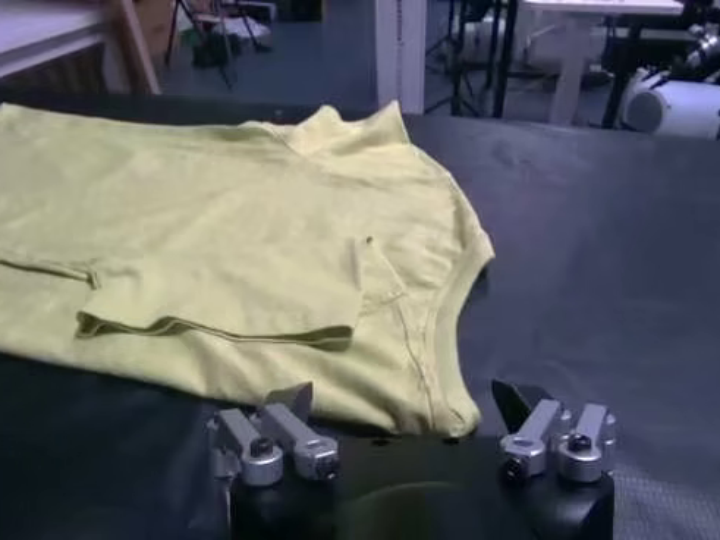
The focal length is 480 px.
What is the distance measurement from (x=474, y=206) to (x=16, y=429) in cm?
34.3

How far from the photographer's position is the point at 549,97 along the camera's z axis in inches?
111.67

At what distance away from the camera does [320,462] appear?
146 mm

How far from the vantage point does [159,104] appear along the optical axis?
61.0 centimetres

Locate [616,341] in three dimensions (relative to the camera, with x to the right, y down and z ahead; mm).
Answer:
(157, 43, 286)

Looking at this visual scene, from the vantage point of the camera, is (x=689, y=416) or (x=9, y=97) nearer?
(x=689, y=416)

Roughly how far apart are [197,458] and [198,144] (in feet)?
1.203

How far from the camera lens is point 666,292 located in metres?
0.318

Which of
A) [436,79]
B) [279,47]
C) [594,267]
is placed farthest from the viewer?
[279,47]

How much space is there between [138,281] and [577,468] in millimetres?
293

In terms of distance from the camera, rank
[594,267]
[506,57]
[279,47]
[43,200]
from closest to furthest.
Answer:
[594,267] < [43,200] < [506,57] < [279,47]

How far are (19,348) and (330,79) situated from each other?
127.26 inches

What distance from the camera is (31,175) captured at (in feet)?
1.505

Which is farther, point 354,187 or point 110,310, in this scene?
point 354,187

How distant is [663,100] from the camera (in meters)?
2.243

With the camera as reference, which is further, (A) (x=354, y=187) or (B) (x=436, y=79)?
(B) (x=436, y=79)

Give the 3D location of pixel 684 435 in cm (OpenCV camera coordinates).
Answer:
(16.5, 8.4, 23.5)

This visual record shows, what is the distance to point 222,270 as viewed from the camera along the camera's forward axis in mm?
342

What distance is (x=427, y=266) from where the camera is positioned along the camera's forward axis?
342 millimetres

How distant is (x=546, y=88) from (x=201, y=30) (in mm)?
2435

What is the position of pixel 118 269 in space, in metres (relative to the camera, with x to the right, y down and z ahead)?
(-0.168, 0.000, 0.342)

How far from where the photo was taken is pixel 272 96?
9.868 feet

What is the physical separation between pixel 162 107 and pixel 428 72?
3078 mm
